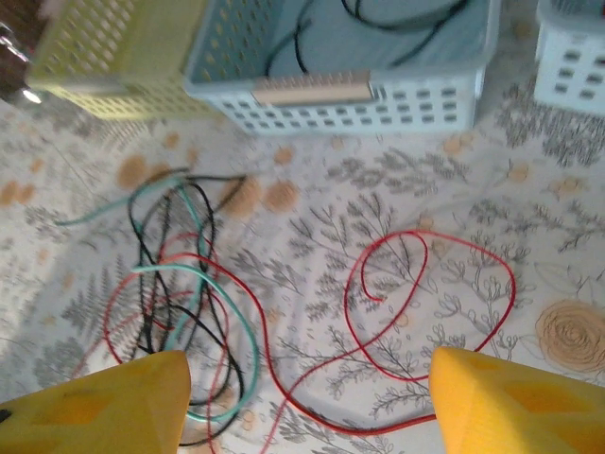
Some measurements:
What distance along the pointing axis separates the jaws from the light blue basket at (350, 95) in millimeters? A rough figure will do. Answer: 166 millimetres
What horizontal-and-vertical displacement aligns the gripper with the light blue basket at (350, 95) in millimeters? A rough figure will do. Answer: 27 millimetres right / 50 millimetres up
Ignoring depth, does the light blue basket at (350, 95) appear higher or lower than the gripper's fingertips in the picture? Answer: higher
